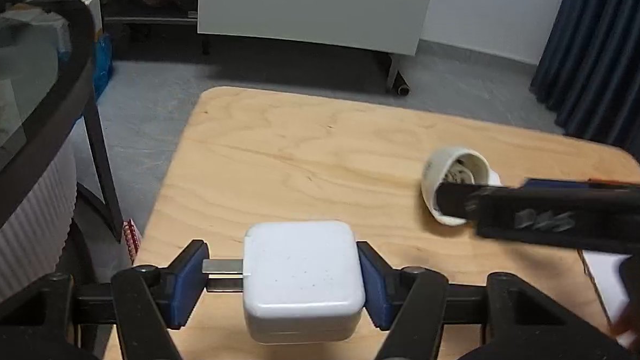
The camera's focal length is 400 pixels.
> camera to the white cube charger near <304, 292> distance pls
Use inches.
Approximately 4.7 in
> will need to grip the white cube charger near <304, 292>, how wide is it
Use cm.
Approximately 3.8 cm
